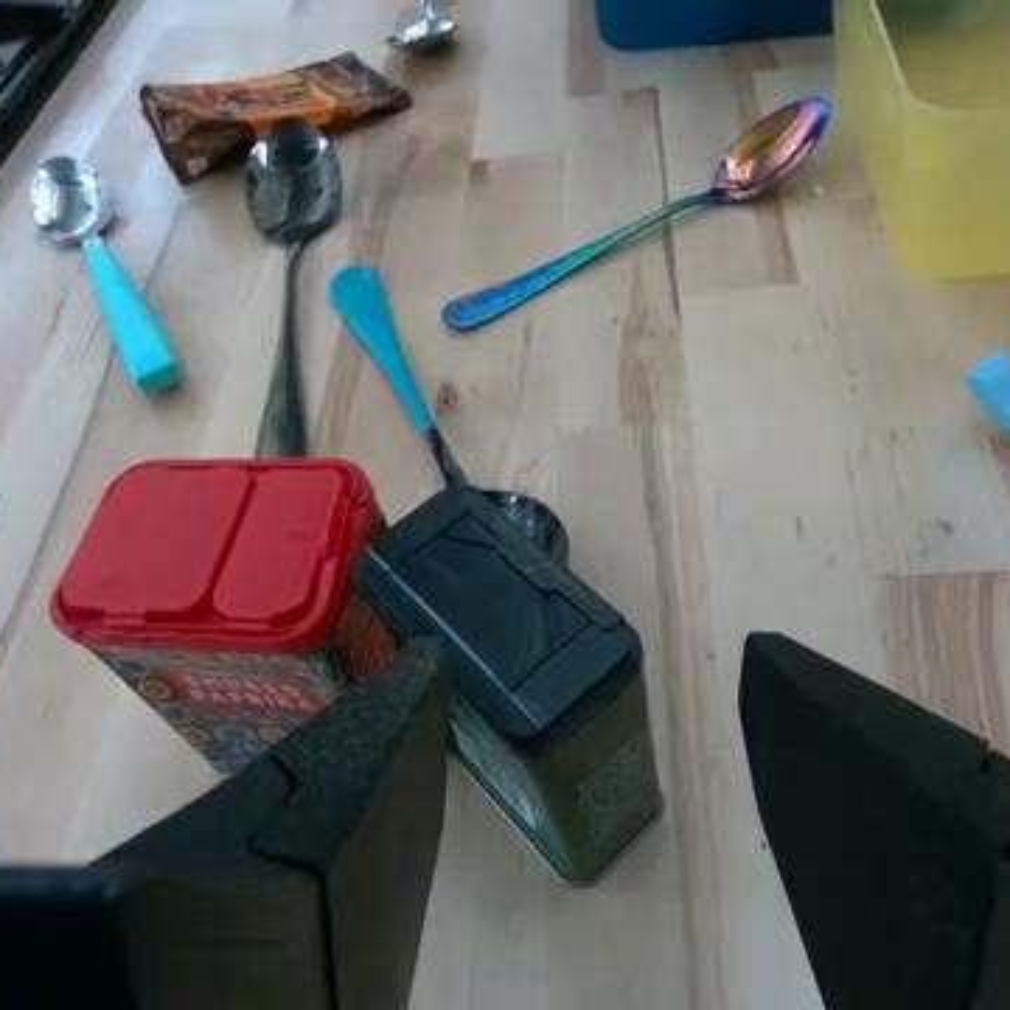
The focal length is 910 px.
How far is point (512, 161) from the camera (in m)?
0.412
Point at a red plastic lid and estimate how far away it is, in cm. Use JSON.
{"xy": [220, 542], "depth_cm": 19.1}
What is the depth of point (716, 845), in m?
0.214
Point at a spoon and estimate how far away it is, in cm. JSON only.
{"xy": [775, 141], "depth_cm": 35.7}
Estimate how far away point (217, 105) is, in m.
0.437
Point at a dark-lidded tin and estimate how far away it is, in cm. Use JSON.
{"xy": [464, 587], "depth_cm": 17.2}
